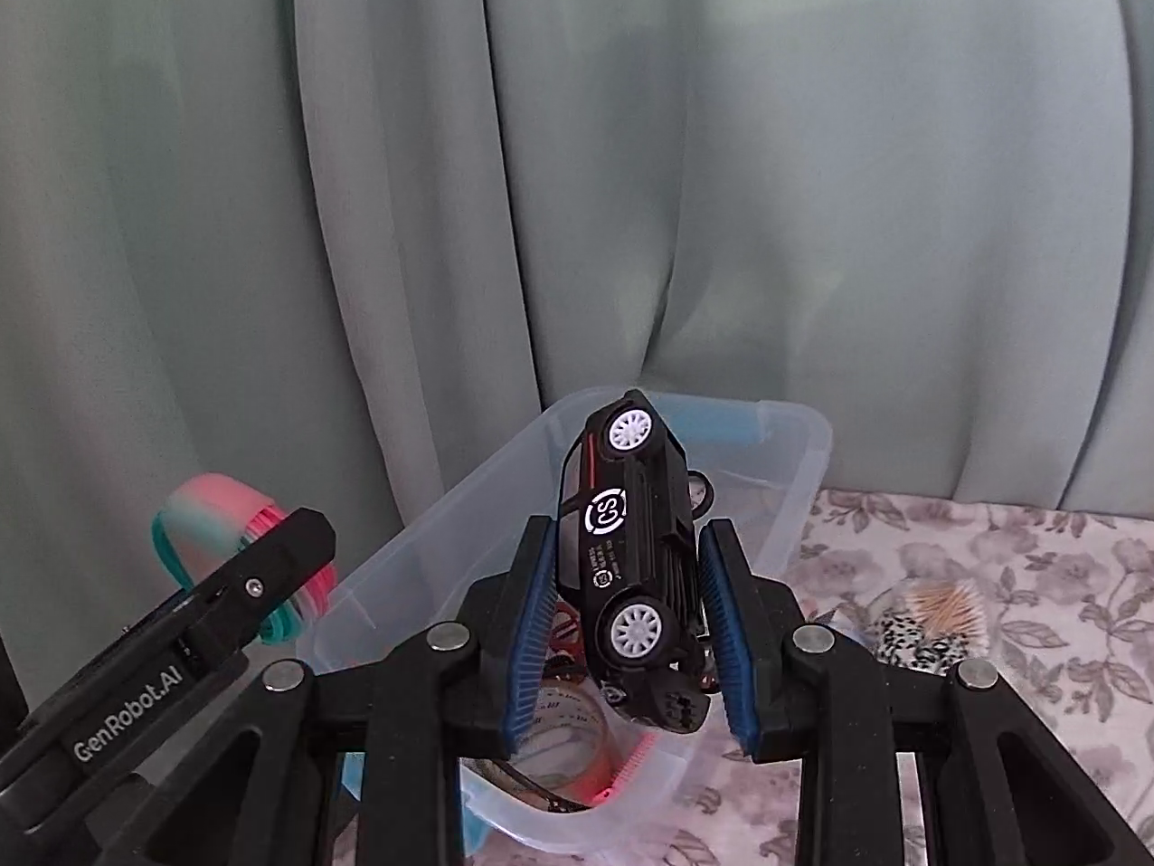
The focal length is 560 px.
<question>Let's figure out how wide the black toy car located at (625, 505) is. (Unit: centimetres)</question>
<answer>About 2.7 cm</answer>
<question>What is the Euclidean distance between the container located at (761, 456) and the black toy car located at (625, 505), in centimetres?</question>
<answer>About 29.4 cm</answer>
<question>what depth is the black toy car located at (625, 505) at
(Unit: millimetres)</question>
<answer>About 105 mm</answer>
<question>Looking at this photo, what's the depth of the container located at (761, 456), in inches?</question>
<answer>About 15.0 in</answer>
